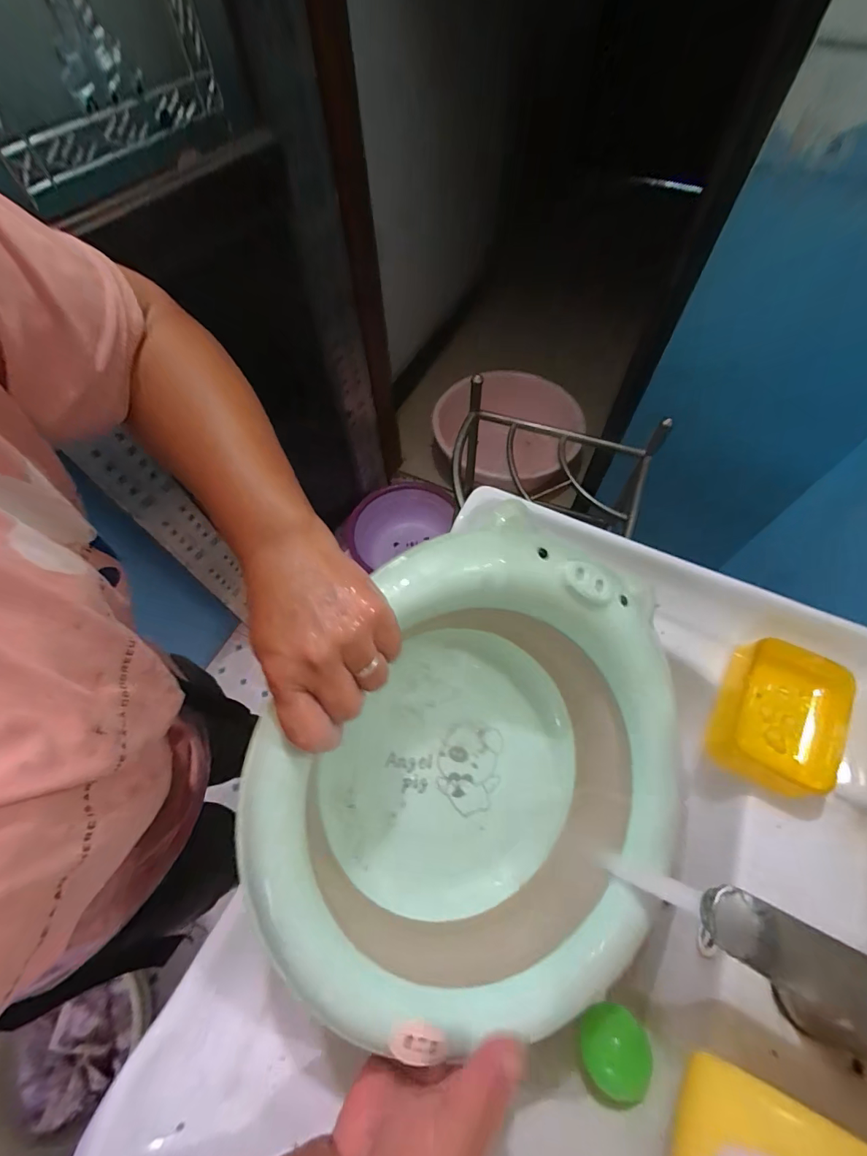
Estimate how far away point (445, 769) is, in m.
0.281
